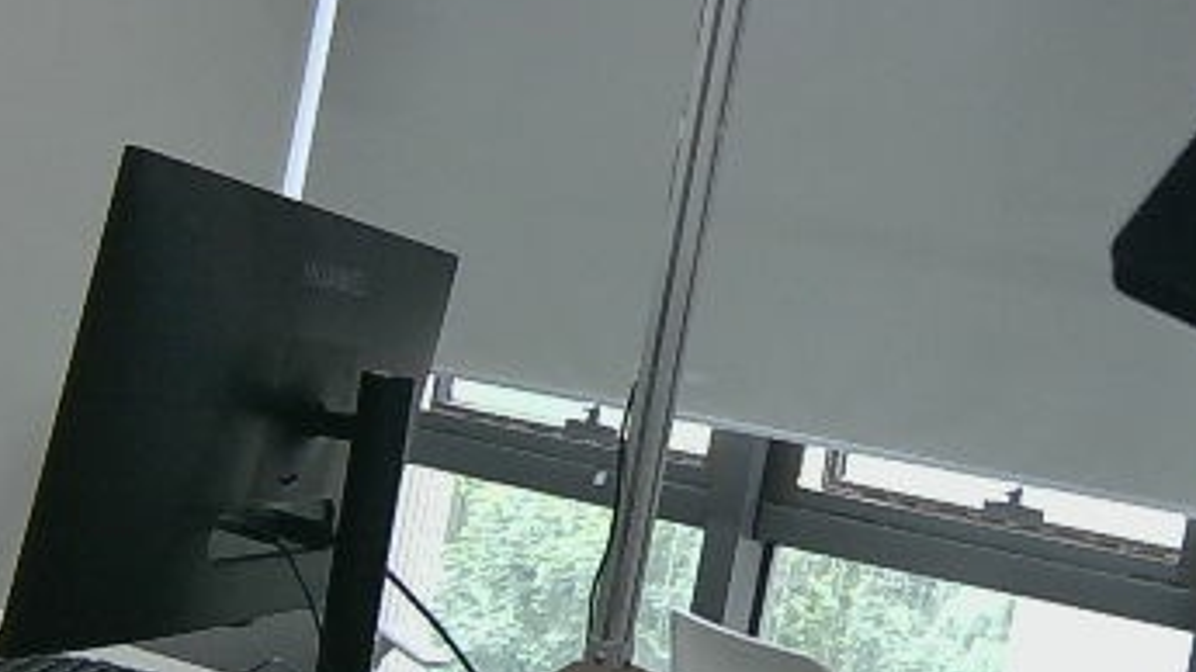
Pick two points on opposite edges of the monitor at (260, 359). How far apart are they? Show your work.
True size ≈ 31.4 cm
Edges: (190, 633), (301, 204)
Size in pixels = √((301 - 190)² + (633 - 204)²) = 443 px
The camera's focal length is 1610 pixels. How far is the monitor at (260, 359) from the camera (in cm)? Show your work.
Distance from the camera = focal length · true size / size in pixels = 1610 · 31.4 / 443 = 114.1 cm
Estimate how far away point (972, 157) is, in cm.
253.2
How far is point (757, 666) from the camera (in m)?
2.160
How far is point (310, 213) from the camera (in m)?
1.169
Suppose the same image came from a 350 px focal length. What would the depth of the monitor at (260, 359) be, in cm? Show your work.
Distance from the camera = focal length · true size / size in pixels = 350 · 31.4 / 443 = 24.8 cm
